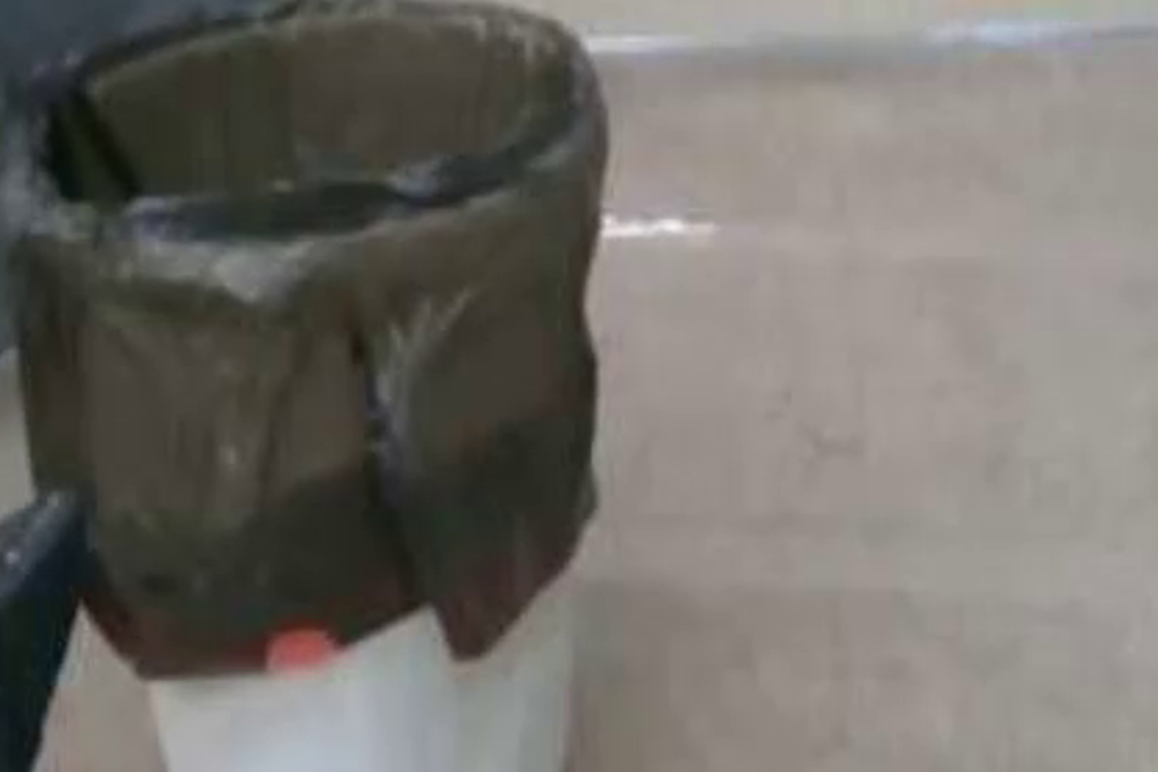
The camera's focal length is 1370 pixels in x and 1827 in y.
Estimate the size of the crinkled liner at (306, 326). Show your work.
Physical span ≈ 26.0 cm
Edge pixels: (285, 6), (327, 638)
Apparent span = √((327 − 285)² + (638 − 6)²) = 633 px
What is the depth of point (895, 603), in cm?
72.9
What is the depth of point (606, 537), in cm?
79.7
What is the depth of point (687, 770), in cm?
64.1
